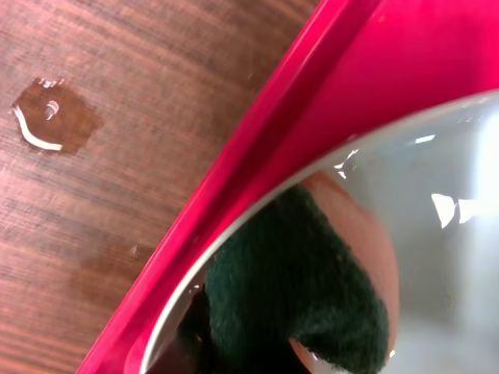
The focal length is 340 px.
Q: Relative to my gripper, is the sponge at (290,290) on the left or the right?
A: right
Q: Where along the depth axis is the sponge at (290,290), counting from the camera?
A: about 7.0 centimetres
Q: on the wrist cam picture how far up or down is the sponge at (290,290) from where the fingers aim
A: up 2.2 centimetres
